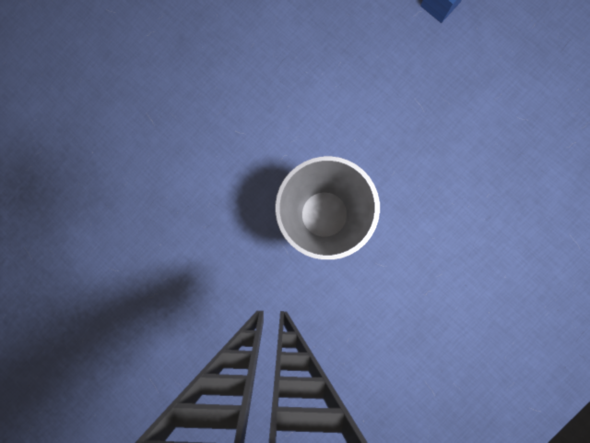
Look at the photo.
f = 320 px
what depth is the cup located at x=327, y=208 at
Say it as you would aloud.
Three hundred forty-six millimetres.

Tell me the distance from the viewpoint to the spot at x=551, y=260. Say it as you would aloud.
Three hundred thirty-one millimetres.

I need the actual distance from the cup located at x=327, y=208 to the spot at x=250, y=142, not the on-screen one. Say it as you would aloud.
One hundred fifteen millimetres.

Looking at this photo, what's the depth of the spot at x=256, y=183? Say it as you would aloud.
Three hundred fifty-seven millimetres.

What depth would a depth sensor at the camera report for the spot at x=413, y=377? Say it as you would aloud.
Three hundred thirty-nine millimetres.

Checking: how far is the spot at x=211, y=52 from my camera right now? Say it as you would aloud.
Three hundred sixty-five millimetres.

